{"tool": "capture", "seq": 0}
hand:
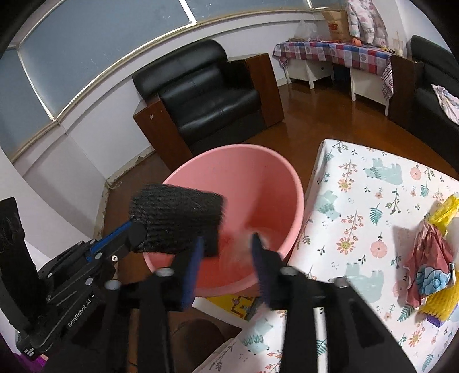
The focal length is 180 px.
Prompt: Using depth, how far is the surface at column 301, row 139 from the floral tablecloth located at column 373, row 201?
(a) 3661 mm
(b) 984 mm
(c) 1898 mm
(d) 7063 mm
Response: b

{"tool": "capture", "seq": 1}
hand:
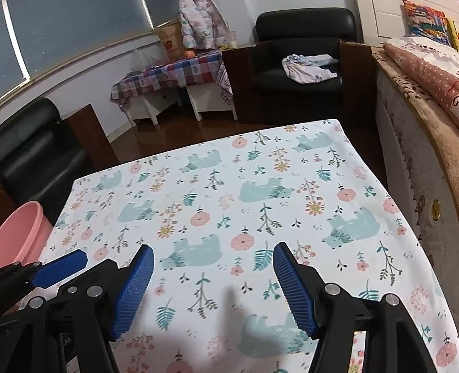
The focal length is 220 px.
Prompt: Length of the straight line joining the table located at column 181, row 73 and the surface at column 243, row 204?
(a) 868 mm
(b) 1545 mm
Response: b

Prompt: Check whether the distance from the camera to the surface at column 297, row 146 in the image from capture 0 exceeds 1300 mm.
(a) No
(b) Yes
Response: a

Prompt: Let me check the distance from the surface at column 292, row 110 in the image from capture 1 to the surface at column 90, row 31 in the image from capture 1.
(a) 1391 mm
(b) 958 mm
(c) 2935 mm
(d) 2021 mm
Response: d

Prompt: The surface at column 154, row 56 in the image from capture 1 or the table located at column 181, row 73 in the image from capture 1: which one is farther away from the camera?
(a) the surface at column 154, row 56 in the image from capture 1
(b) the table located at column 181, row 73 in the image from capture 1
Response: a

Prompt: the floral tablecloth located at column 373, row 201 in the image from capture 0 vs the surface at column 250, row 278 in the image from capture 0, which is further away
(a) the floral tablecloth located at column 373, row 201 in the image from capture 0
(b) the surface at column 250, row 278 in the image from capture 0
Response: a

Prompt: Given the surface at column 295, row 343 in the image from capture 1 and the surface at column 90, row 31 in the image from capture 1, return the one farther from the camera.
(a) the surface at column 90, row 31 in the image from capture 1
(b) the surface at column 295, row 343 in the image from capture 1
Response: a

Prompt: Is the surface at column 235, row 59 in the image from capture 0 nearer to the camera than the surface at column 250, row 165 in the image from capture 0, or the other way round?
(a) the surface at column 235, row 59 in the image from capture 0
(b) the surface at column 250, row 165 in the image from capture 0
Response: b

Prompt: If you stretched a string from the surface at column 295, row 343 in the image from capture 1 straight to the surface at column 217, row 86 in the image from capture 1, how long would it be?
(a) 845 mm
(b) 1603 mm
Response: b

